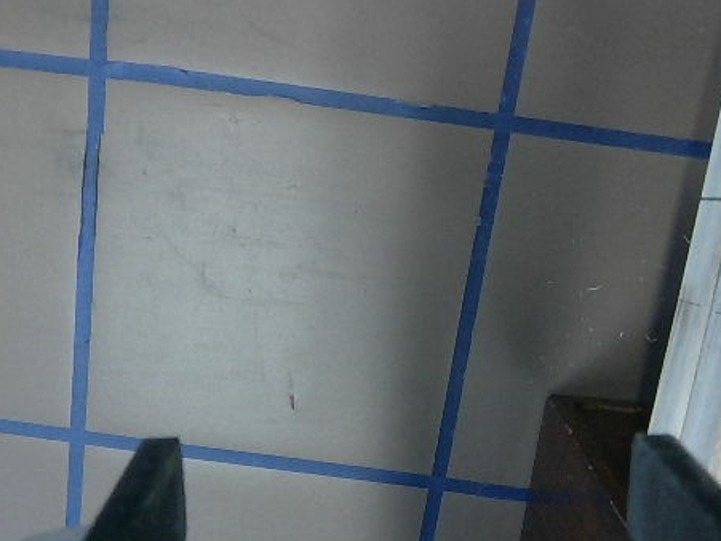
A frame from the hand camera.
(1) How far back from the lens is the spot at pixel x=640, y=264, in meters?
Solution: Approximately 0.459 meters
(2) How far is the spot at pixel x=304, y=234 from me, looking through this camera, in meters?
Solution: Approximately 0.456 meters
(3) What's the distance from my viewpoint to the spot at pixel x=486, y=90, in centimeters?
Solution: Approximately 43.4 centimeters
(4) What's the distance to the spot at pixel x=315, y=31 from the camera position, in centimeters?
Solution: Approximately 42.6 centimeters
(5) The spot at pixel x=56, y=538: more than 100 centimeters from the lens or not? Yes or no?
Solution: No
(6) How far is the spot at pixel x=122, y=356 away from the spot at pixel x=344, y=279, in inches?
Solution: Approximately 5.9 inches
